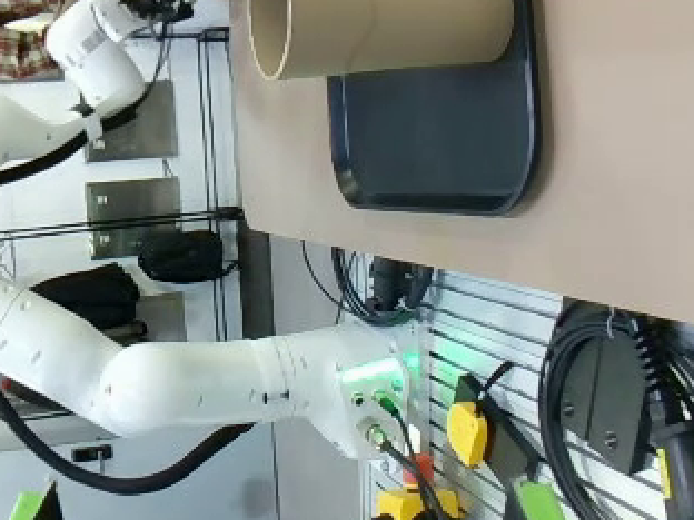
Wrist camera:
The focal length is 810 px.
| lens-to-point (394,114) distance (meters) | 0.69 |
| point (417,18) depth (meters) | 0.48 |
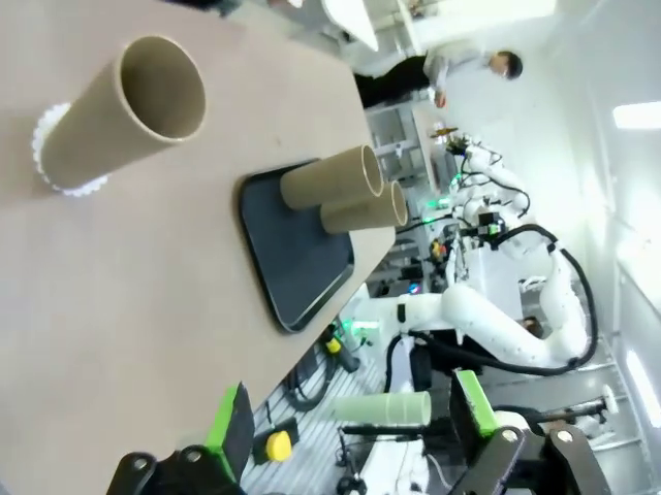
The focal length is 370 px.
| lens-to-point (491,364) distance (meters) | 0.90 |
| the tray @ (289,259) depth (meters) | 0.63 |
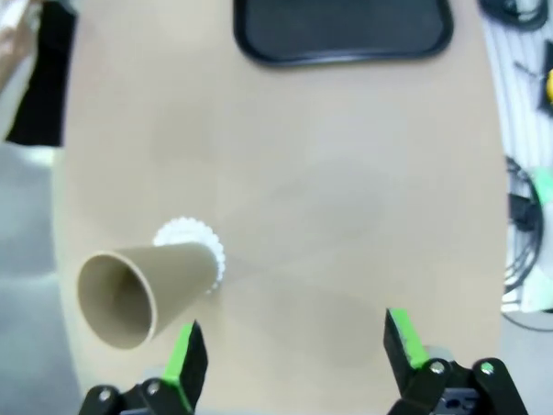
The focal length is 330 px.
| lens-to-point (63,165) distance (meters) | 0.44 |
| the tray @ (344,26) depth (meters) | 0.35 |
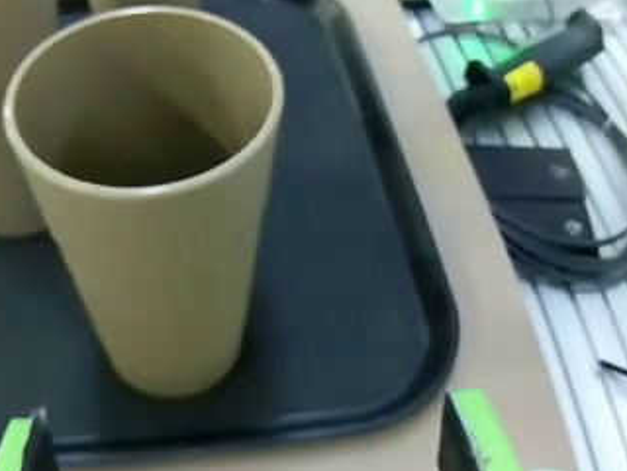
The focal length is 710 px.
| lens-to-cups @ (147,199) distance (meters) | 0.19 |
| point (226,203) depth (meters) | 0.20 |
